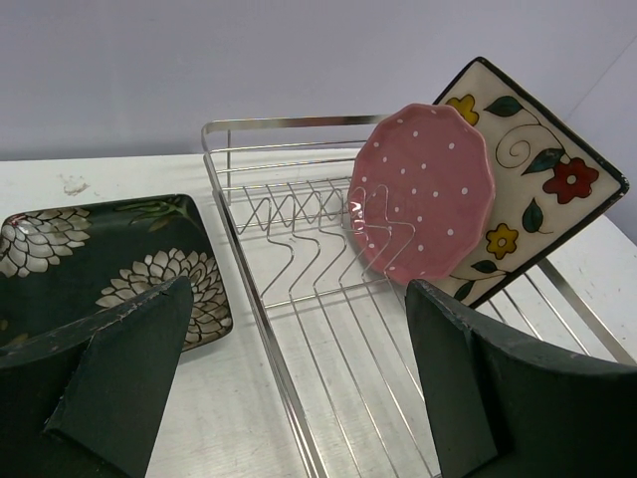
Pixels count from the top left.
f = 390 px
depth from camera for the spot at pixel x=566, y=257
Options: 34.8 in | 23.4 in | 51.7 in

23.4 in

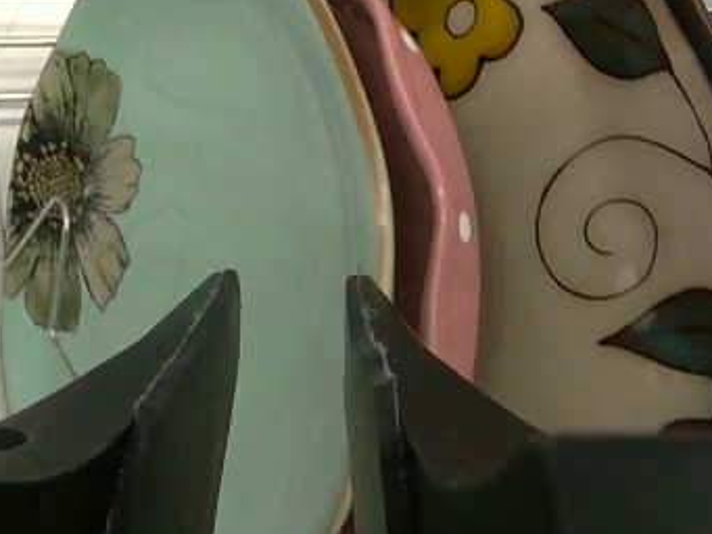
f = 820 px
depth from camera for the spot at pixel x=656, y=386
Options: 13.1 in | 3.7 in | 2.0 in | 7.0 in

7.0 in

